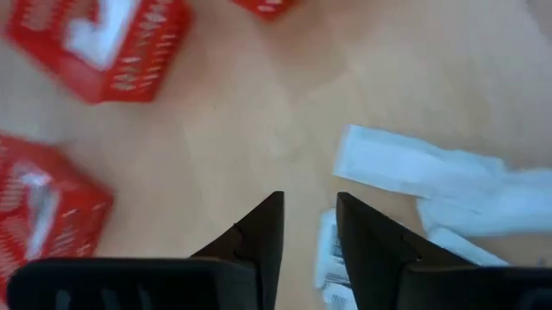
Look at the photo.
> What distance separates the small white packet near <388, 160> from the camera? Use cm.
18.2
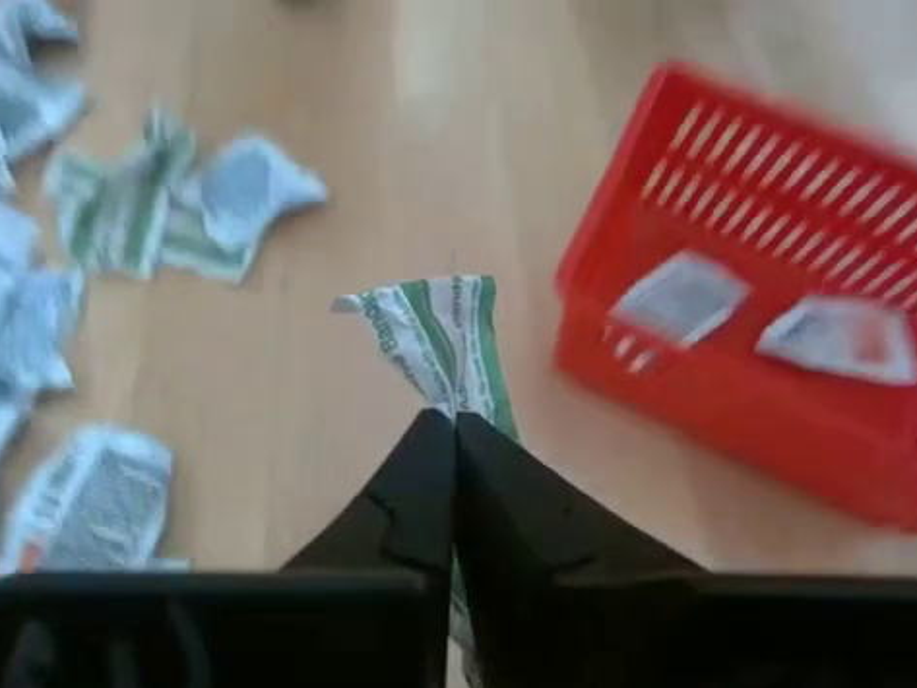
> What distance separates the red basket from the camera? Use cm.
23.9
